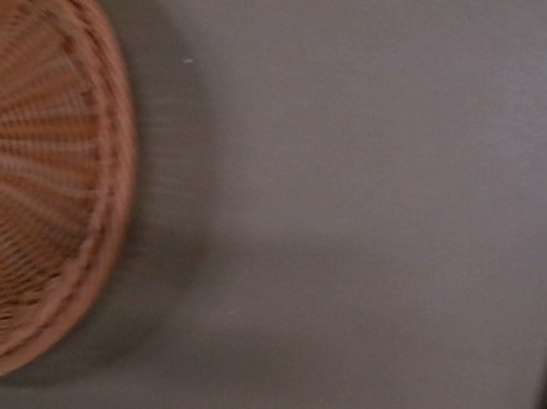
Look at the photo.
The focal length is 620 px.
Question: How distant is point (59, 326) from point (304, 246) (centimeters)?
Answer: 14.9 centimeters.

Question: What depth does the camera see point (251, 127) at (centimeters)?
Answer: 37.9 centimeters.

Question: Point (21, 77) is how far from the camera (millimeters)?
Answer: 387 millimeters.

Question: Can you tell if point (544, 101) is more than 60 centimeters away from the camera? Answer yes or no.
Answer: No.

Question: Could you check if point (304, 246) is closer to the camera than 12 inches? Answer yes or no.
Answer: No.

